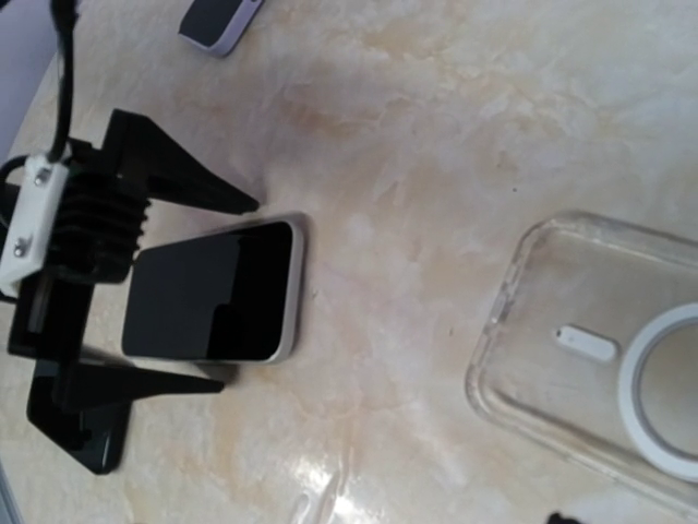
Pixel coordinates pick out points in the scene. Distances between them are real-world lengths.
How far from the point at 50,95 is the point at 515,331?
0.589 meters

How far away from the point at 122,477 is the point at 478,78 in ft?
0.999

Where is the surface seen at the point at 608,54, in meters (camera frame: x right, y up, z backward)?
(0.104, 0.082, -0.199)

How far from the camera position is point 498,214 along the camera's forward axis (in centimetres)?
21.4

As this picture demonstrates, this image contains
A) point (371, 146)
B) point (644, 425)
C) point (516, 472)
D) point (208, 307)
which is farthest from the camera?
point (208, 307)

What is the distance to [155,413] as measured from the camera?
314 millimetres

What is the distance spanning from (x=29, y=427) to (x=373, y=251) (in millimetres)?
352

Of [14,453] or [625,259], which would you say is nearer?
[625,259]

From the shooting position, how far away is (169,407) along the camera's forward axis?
1.009 ft

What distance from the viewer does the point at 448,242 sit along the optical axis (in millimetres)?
224

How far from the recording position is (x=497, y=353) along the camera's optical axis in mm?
200

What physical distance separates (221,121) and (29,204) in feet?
0.606

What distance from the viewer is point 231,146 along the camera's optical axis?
0.330 meters

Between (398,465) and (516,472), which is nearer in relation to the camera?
(516,472)

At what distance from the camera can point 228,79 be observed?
35.2 centimetres

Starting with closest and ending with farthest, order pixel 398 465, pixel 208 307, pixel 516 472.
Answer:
pixel 516 472
pixel 398 465
pixel 208 307

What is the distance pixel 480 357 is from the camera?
0.669 feet

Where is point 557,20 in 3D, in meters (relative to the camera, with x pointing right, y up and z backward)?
(0.091, 0.103, -0.216)

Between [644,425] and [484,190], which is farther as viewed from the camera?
[484,190]

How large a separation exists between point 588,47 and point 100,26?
1.677 feet

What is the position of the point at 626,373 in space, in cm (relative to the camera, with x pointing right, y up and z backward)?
(9.3, -3.7, -17.0)

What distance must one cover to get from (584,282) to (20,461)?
455 millimetres

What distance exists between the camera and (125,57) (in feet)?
1.532
